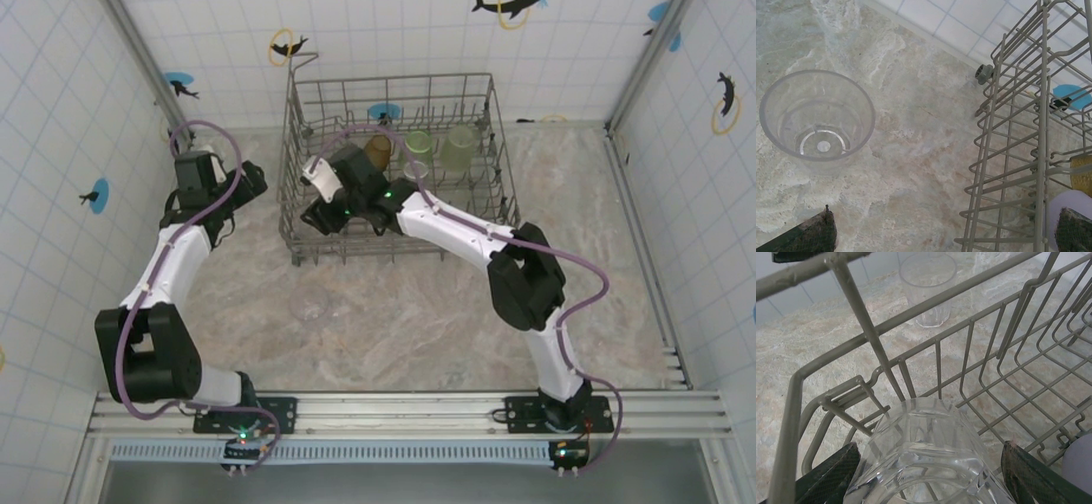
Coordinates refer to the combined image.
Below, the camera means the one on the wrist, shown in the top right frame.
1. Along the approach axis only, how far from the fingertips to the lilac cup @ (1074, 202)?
5.9 in
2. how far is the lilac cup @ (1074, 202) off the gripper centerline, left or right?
6.3 in to the right
